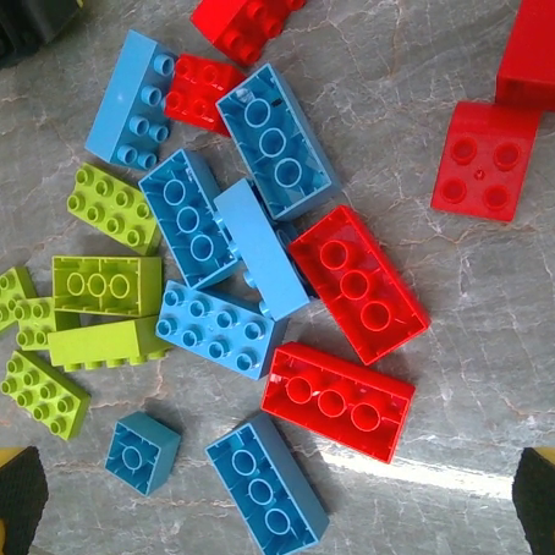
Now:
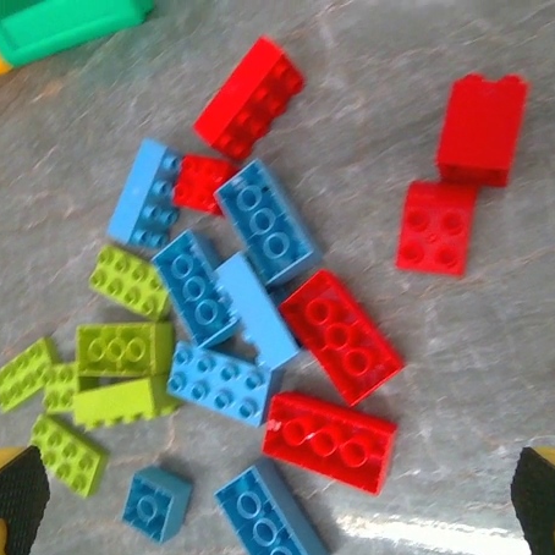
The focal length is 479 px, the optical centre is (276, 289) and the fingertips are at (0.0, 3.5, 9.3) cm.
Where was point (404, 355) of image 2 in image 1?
[429, 309]
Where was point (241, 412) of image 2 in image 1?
[239, 364]
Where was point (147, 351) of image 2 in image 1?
[133, 288]
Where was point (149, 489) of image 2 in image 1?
[135, 437]
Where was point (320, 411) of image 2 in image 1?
[330, 368]
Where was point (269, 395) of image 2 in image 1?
[271, 345]
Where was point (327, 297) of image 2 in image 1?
[344, 239]
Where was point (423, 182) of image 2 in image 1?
[473, 103]
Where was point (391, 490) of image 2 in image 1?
[402, 455]
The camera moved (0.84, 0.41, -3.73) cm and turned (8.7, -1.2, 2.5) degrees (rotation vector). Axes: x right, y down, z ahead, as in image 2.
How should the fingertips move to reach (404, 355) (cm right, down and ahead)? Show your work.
In image 1: (429, 309)
Lens distortion: small
With the camera's turn undone = (429, 309) rotated by (-8.7, 1.2, -2.5) degrees = (445, 376)
Disparity in x = 445 − 404 = 41 px
Pixels from centre = 445 − 276 = 169 px
Depth = (focal length × move right − pixels from centre × move ahead) / disparity = (479 × 0.84 − 169 × (-3.73)) / 41 = (402.36 − (-630.37)) / 41 = 1032.73 / 41 = 25.2 cm
Right of the camera = (x − centre x) × depth / focal length = (404 − 276) × 25.2 / 479 = 6.7 cm
Down from the camera = (y − centre y) × depth / focal length = (355 − 289) × 25.2 / 479 = 3.5 cm
Offset = (right, down, depth) − fingertips = (6.7, 3.5, 25.2) − (0.0, 3.5, 9.3) = (6.7, 0.0, 15.9) cm
If I closed now, would that point be between the fingertips? no
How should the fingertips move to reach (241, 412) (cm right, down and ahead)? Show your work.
In image 1: (239, 364)
Lens distortion: small
With the camera's turn undone = (239, 364) rotated by (-8.7, 1.2, -2.5) degrees = (253, 442)
Disparity in y = 442 − 412 = 30 px
Pixels from centre = 442 − 289 = 153 px
Depth = (focal length × move down − pixels from centre × move ahead) / disparity = (479 × 0.41 − 153 × (-3.73)) / 30 = (196.39 − (-570.69)) / 30 = 767.08 / 30 = 25.6 cm
Right of the camera = (x − centre x) × depth / focal length = (241 − 276) × 25.6 / 479 = -1.9 cm
Down from the camera = (y − centre y) × depth / focal length = (412 − 289) × 25.6 / 479 = 6.6 cm
Offset = (right, down, depth) − fingertips = (-1.9, 6.6, 25.6) − (0.0, 3.5, 9.3) = (-1.9, 3.1, 16.3) cm
If I closed now, would that point be between the fingertips? no
